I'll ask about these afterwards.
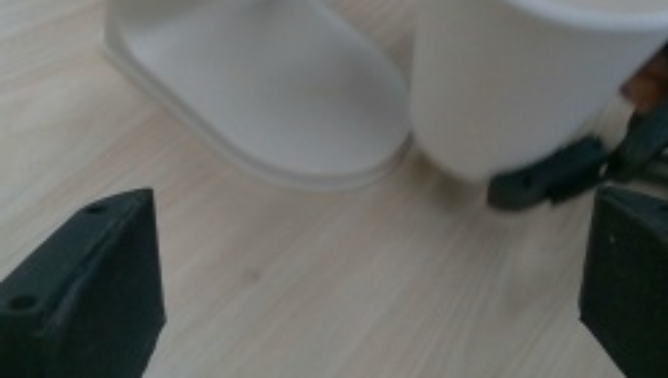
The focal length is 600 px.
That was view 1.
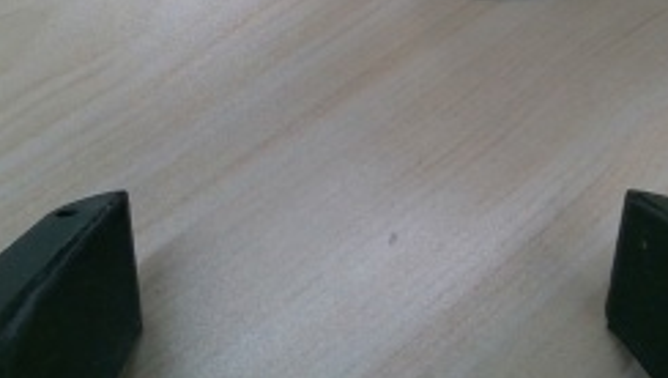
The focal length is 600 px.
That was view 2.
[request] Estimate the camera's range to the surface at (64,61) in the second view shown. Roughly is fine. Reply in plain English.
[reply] Estimated at 13 cm.
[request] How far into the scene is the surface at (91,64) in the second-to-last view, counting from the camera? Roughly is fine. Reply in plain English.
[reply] Around 24 cm.
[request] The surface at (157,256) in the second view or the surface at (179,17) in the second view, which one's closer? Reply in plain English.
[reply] The surface at (157,256) in the second view, it seems.
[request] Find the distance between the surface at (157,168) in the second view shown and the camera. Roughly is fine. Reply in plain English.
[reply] Close to 12 cm.
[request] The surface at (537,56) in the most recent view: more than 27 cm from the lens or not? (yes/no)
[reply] no
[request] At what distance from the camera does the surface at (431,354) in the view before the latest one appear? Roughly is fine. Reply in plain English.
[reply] Roughly 21 cm.
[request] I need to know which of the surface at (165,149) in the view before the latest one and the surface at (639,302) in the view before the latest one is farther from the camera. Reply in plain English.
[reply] It would be the surface at (165,149) in the view before the latest one.
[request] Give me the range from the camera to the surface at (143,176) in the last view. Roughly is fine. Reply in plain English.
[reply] Around 12 cm.
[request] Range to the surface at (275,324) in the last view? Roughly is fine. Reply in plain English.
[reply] I'd say 10 cm.
